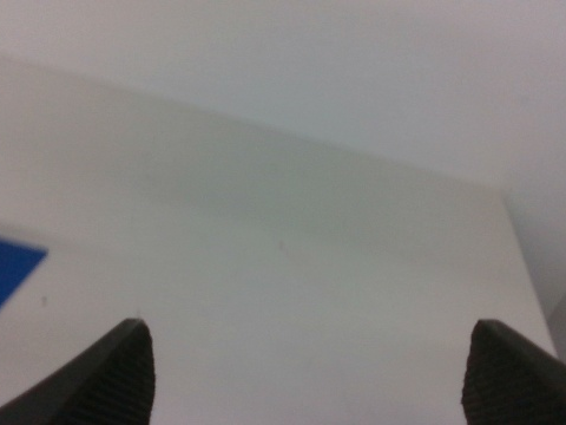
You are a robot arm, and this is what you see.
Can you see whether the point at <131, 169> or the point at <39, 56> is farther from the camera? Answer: the point at <39, 56>
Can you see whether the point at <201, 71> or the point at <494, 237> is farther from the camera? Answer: the point at <201, 71>
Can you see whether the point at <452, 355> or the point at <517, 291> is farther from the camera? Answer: the point at <517, 291>
